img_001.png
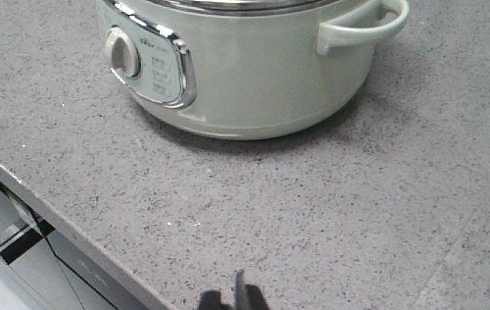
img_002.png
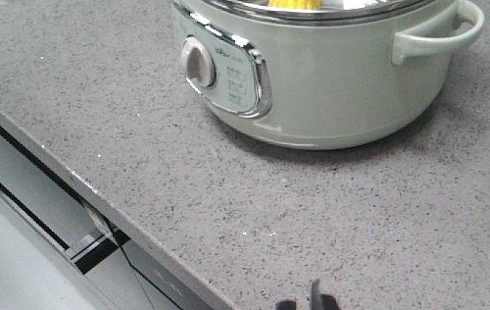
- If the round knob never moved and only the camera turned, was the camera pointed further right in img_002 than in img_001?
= no
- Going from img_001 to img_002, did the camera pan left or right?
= left
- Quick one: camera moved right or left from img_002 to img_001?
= right
